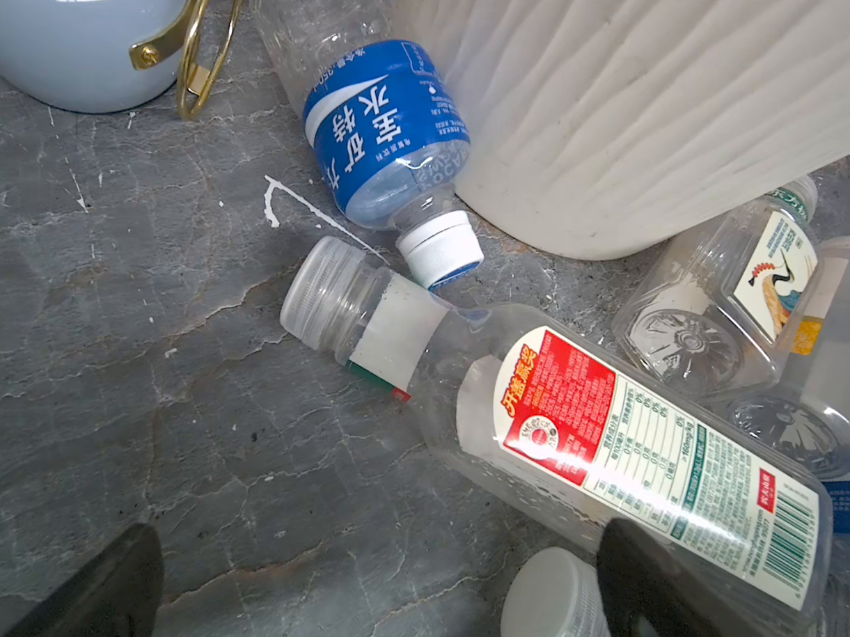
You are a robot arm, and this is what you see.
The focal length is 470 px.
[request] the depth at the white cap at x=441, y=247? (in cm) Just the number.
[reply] 18.5
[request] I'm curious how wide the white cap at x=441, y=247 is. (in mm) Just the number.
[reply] 29
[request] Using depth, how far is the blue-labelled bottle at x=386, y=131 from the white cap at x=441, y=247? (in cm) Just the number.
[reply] 4.6
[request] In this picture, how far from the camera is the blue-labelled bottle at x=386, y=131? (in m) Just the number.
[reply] 0.176
